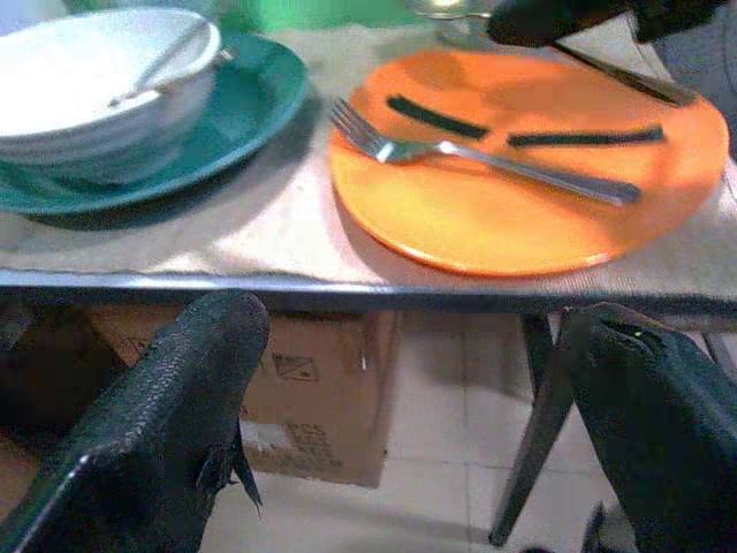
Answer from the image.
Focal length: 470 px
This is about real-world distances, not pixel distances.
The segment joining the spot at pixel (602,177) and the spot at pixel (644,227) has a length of 4.4 cm.
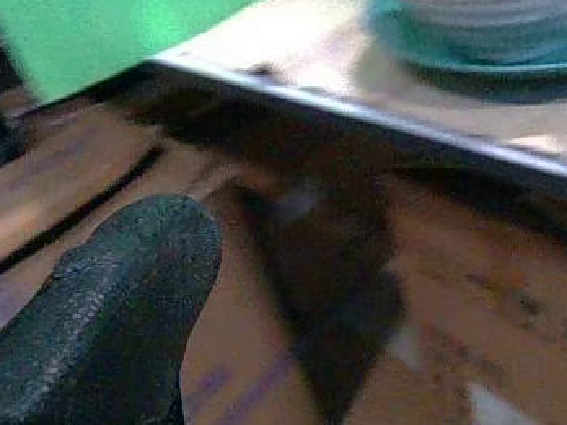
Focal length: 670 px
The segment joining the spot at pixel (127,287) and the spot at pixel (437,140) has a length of 30.5 cm.
